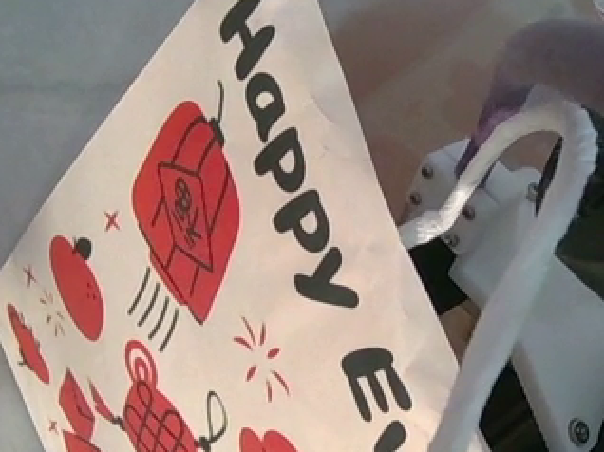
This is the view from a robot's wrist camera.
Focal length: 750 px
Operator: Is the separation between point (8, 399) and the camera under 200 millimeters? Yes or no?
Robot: no
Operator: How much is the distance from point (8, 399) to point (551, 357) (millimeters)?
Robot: 259 millimeters or so.
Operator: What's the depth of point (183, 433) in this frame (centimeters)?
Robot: I'd estimate 21.9 centimeters.
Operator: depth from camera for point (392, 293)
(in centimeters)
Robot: Looks like 14.1 centimeters.
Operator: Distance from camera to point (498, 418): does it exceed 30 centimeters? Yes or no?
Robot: no
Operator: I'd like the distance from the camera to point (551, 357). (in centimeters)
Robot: About 16.8 centimeters from the camera.
